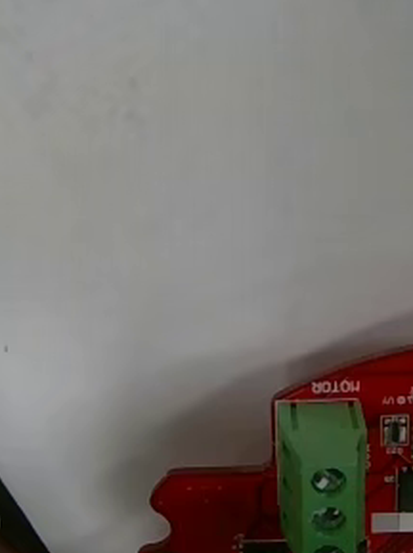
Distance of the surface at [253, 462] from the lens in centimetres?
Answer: 11.4 cm
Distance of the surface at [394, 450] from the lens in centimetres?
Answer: 10.5 cm
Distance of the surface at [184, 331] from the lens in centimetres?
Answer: 10.5 cm
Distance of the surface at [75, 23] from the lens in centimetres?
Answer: 8.8 cm
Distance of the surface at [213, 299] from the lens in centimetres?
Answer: 10.3 cm
